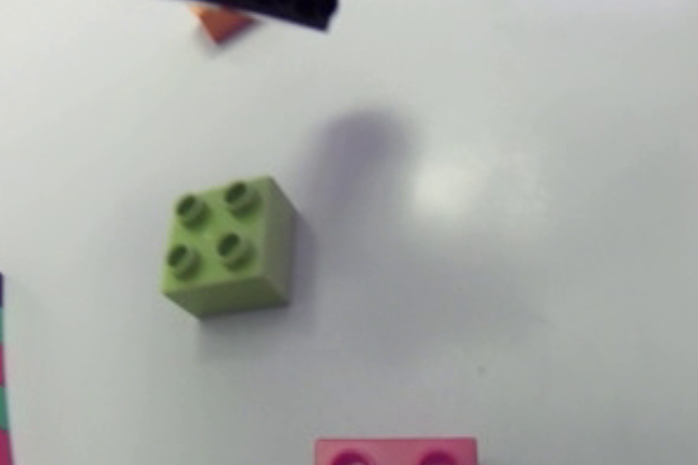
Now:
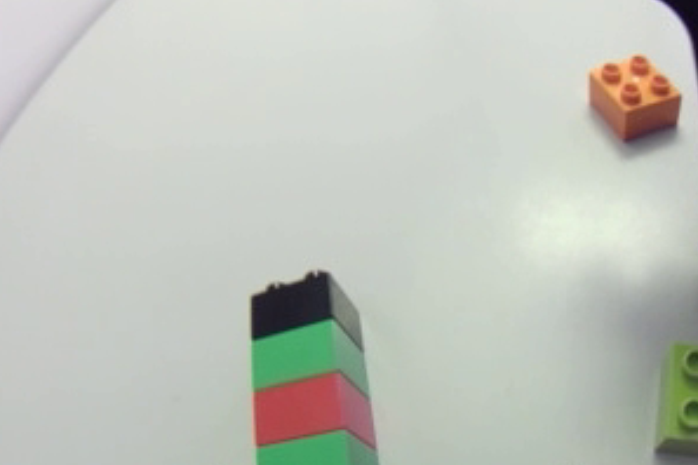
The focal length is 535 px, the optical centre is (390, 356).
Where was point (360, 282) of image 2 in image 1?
[8, 250]
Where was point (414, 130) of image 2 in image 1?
[64, 108]
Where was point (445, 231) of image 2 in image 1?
[64, 183]
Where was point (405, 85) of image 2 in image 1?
[68, 73]
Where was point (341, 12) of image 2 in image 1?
[49, 28]
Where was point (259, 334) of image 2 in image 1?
out of view
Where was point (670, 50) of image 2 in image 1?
out of view
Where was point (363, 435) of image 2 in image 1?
out of view
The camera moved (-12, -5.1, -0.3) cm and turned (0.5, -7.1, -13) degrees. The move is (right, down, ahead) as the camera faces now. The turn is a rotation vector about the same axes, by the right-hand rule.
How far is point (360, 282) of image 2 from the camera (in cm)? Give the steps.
In image 1: (8, 250)
Lens distortion: too large to triangulate
Depth ~ 21.5 cm
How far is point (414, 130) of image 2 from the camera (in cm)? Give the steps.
In image 1: (64, 108)
Lens distortion: too large to triangulate
Depth ~ 24.0 cm
